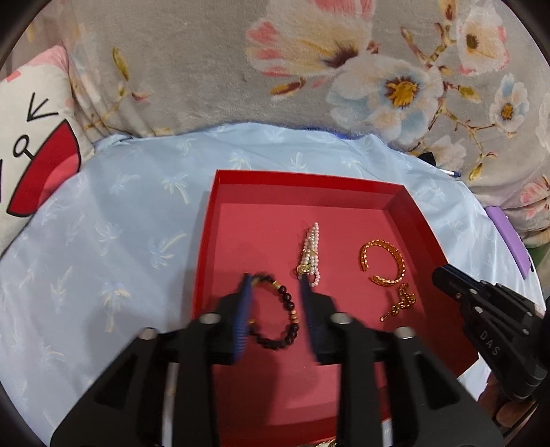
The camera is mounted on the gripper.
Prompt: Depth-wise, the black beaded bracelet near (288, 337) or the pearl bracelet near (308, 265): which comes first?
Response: The black beaded bracelet

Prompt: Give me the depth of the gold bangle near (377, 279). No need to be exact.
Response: ~20cm

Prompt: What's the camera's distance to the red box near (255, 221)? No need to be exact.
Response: ~24cm

